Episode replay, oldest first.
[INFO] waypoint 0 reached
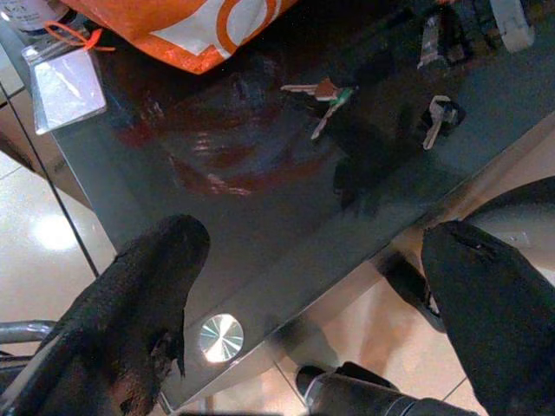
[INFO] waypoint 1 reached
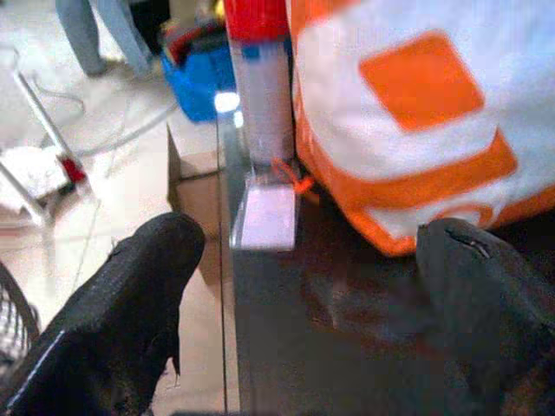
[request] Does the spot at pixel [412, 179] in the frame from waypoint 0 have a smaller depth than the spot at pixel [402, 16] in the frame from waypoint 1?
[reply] Nope.
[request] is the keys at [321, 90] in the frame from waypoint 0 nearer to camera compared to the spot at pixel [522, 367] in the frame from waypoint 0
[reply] Nope.
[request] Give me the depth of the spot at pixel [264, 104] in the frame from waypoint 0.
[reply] About 0.305 m.
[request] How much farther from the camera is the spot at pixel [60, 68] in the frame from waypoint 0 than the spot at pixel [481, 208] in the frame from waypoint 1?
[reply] 0.049 m.
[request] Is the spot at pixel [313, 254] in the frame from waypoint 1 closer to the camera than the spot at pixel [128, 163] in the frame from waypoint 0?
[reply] Nope.
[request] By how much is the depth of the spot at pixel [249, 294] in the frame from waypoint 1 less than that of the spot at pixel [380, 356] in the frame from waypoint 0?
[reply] 0.407 m.
